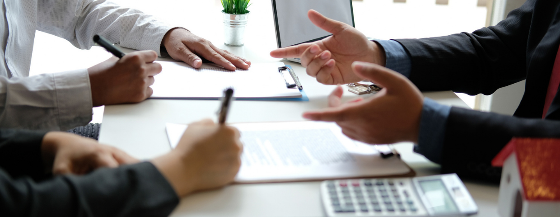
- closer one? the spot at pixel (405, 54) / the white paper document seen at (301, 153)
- the white paper document seen at (301, 153)
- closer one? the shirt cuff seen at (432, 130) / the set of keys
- the shirt cuff
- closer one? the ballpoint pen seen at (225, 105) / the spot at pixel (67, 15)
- the ballpoint pen seen at (225, 105)
